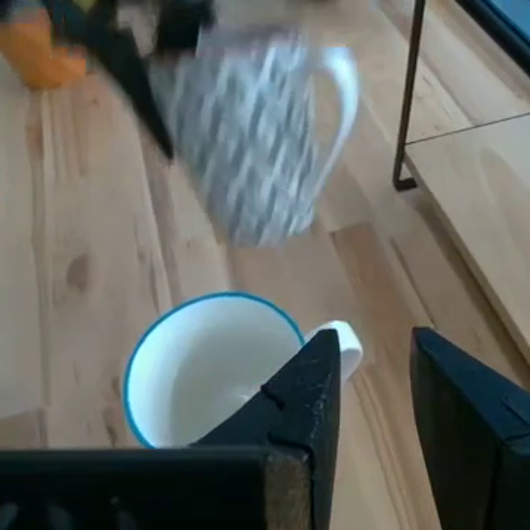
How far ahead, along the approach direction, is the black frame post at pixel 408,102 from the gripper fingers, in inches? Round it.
11 inches
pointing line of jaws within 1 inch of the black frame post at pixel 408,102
No
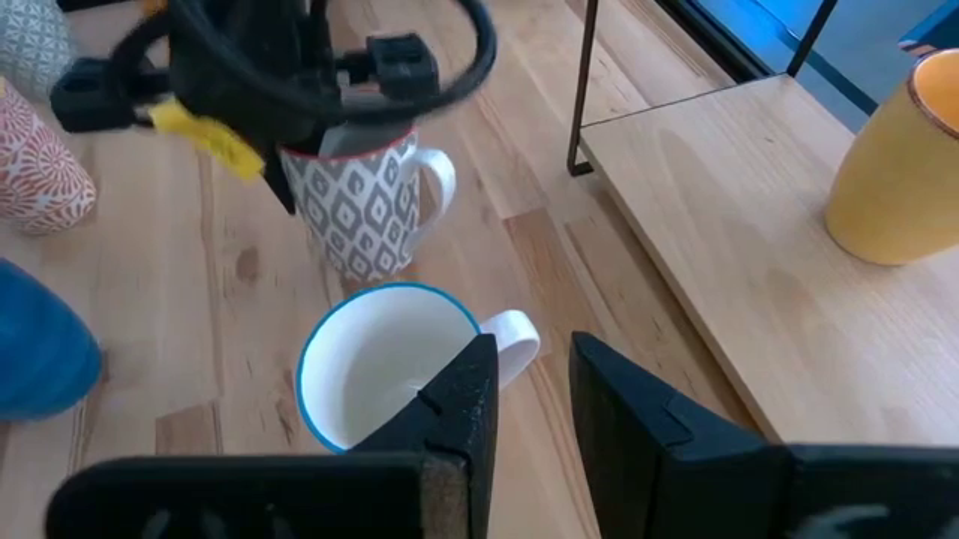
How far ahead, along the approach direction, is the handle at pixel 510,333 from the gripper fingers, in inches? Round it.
4 inches
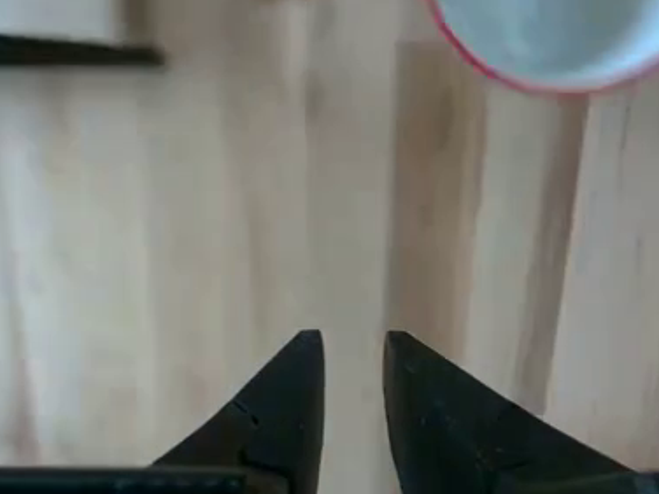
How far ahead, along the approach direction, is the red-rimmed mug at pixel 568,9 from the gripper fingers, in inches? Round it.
3 inches
